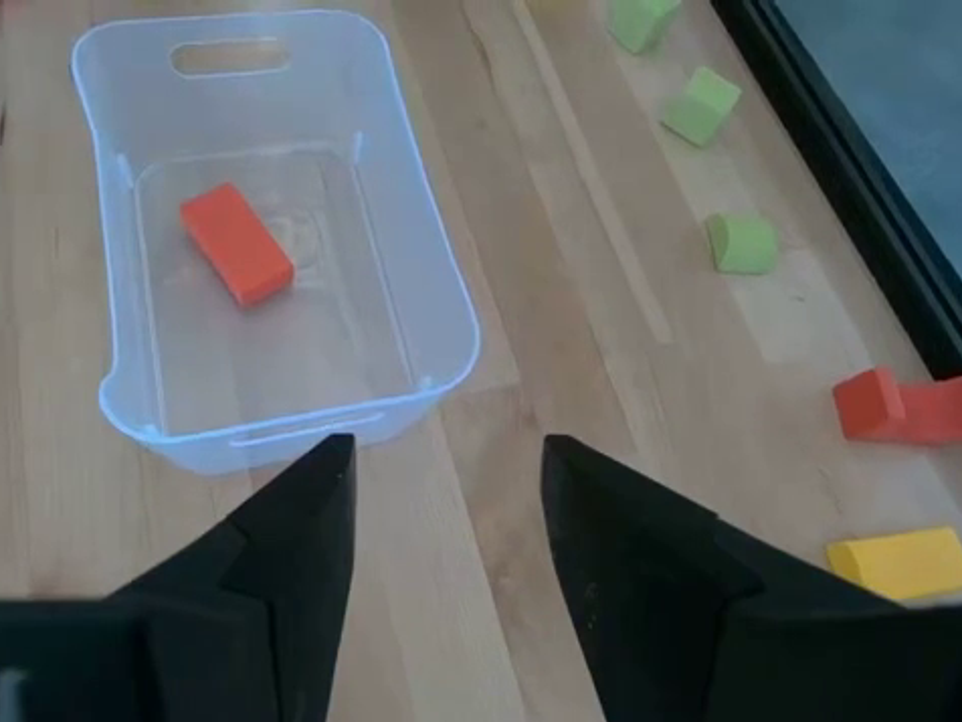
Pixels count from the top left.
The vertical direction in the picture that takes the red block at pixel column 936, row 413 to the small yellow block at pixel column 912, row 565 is down.
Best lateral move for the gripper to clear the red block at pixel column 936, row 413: left.
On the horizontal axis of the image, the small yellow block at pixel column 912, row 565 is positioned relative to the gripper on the right.
